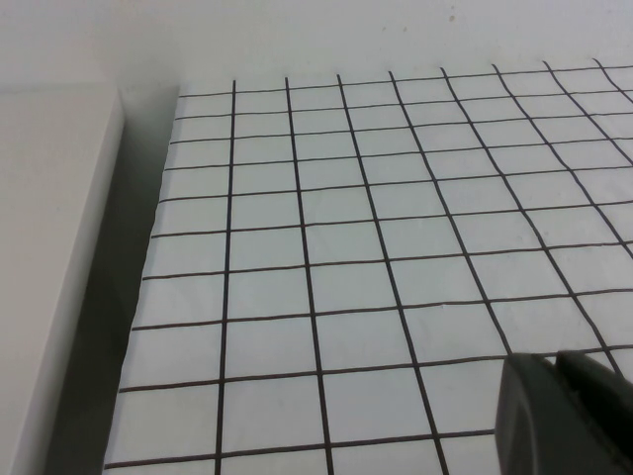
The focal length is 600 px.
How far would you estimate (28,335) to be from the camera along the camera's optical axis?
339 millimetres

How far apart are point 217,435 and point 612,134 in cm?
39.8

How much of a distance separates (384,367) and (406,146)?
8.98 inches

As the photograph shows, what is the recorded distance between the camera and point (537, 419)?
86mm

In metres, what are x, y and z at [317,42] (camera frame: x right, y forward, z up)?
(0.005, 0.571, 0.194)

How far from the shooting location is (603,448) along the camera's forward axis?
7.8cm

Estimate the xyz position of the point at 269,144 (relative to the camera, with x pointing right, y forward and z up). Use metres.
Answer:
(-0.036, 0.495, 0.083)

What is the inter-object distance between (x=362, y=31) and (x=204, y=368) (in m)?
0.382

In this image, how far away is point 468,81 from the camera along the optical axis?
1.881 feet

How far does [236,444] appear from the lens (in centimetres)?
28.3

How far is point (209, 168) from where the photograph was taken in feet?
1.541

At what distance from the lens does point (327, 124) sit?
51.9cm

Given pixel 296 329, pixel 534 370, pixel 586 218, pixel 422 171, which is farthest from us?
pixel 422 171

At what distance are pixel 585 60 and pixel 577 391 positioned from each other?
0.591 m

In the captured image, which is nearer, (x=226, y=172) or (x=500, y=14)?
(x=226, y=172)

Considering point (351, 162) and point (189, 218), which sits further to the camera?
point (351, 162)

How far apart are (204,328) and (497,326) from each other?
164 mm

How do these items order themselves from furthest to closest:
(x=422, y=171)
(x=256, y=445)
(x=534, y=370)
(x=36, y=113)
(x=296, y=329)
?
1. (x=36, y=113)
2. (x=422, y=171)
3. (x=296, y=329)
4. (x=256, y=445)
5. (x=534, y=370)

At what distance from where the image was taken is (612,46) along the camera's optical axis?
0.598 metres

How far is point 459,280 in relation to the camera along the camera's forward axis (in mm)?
364

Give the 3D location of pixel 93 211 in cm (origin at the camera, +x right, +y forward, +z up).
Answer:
(-16.4, 44.9, 2.6)

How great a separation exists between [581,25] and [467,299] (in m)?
0.376
